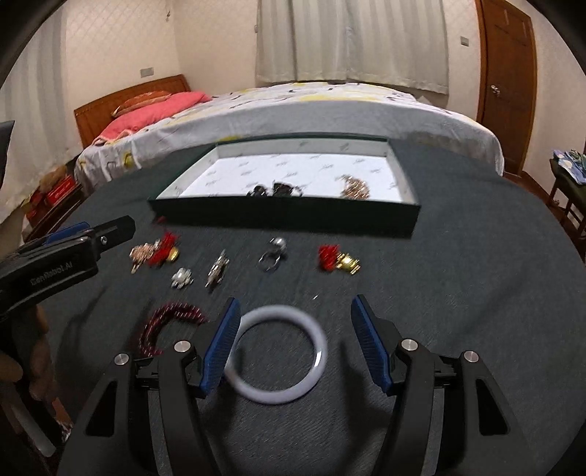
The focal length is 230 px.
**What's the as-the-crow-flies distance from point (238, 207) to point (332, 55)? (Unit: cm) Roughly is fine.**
That's roughly 185 centimetres.

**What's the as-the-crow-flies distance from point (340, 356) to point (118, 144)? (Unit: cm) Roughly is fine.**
That's roughly 117 centimetres.

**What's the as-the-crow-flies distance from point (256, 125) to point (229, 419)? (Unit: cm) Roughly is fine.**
That's roughly 66 centimetres.

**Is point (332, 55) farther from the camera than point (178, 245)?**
yes

